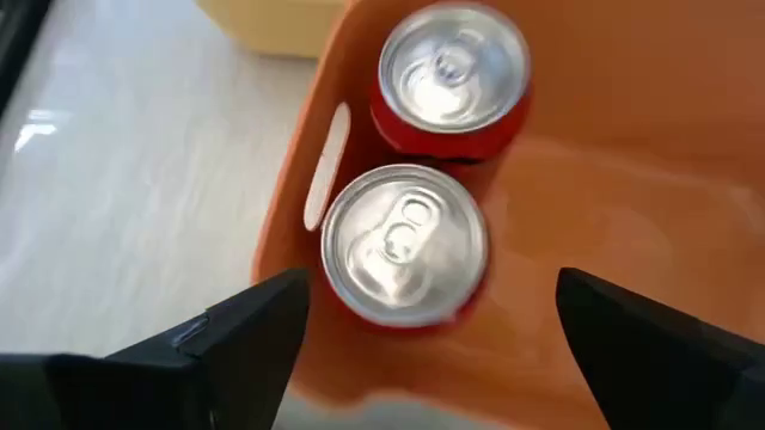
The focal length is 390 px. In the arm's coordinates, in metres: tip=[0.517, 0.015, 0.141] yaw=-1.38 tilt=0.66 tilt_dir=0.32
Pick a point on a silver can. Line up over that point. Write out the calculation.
Silver can: pixel (404, 250)
Where the gripper would land: (422, 292)
Gap right in the image ≈ -0.005 m
Gap up in the image ≈ 0.014 m
Image right, in the arm's axes = (cos(yaw), sin(yaw)) = (cos(-1.38), sin(-1.38)) = (0.190, -0.982)
Image up, in the arm's axes = (-sin(yaw), cos(yaw)) = (0.982, 0.190)
Move = gap right * image right + gap up * image up = -0.005 * (0.190, -0.982) + 0.014 * (0.982, 0.190) = (0.013, 0.008) m
Target = tip + move = (0.517, 0.015) + (0.013, 0.008) = (0.530, 0.023) m
Length of the move = sqrt(0.013^2 + 0.008^2) = 0.015 m
Lined up before the move (within 0.02 m)? 0.015 < 0.02, so yes
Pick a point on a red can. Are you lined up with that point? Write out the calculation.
Red can: pixel (450, 91)
Where the gripper would land: (422, 292)
Gap right in the image ≈ 0.013 m
Gap up in the image ≈ 0.074 m
Image right, in the arm's axes = (cos(yaw), sin(yaw)) = (cos(-1.38), sin(-1.38)) = (0.190, -0.982)
Image up, in the arm's axes = (-sin(yaw), cos(yaw)) = (0.982, 0.190)
Move = gap right * image right + gap up * image up = 0.013 * (0.190, -0.982) + 0.074 * (0.982, 0.190) = (0.075, 0.001) m
Target = tip + move = (0.517, 0.015) + (0.075, 0.001) = (0.592, 0.016) m
Length of the move = sqrt(0.075^2 + 0.001^2) = 0.075 m
Lined up (within 0.02 m)? 0.075 >= 0.02, so no
